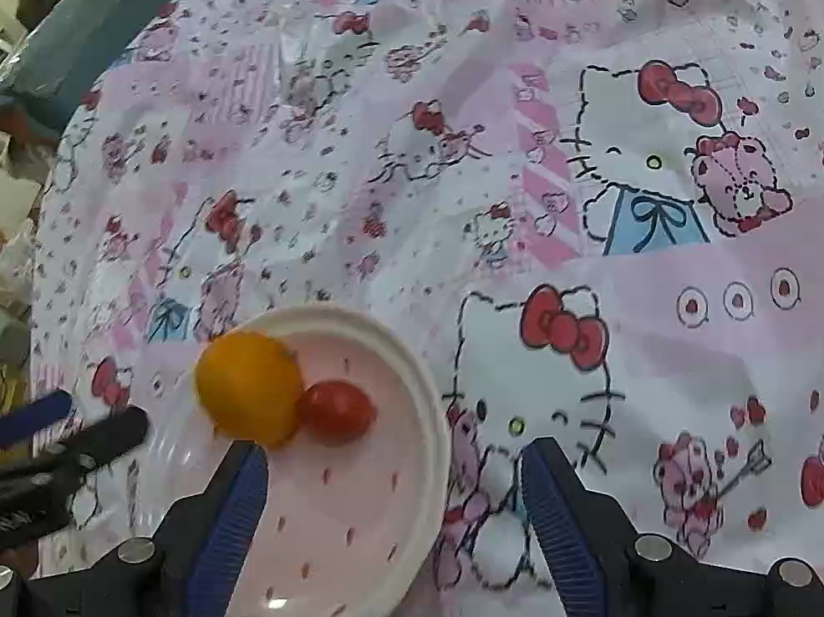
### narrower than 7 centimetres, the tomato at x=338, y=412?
Yes

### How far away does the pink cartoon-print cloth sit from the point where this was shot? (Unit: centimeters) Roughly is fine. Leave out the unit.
22

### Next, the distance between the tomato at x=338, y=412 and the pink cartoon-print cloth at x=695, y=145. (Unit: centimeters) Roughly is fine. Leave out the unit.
23

